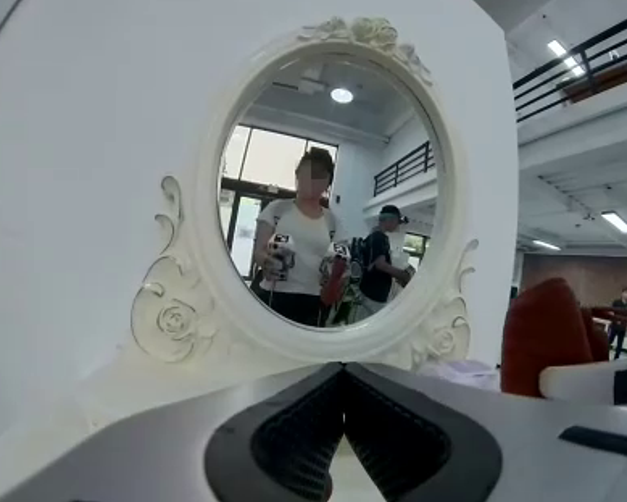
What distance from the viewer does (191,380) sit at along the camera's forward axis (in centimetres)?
37.0

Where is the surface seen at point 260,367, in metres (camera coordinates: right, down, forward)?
(-0.093, 0.198, 0.395)

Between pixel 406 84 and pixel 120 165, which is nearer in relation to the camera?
pixel 120 165

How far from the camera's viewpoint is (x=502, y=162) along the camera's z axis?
20.11 inches

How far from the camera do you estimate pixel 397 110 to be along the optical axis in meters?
0.470

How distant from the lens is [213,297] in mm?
376

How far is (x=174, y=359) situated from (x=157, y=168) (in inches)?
12.18

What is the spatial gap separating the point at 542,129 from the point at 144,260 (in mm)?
3257

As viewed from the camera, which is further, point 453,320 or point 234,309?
point 453,320

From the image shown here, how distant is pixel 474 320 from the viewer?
0.467 metres

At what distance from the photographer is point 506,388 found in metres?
0.133

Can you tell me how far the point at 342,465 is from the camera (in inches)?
12.02

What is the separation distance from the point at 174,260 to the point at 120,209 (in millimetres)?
128

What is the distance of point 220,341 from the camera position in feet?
1.261

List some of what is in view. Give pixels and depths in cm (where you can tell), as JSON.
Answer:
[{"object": "mirror", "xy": [334, 213]}, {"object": "cloth", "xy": [548, 334], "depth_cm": 12.1}]

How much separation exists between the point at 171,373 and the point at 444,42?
0.957 meters

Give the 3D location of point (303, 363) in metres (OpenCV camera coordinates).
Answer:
(-0.019, 0.196, 0.405)
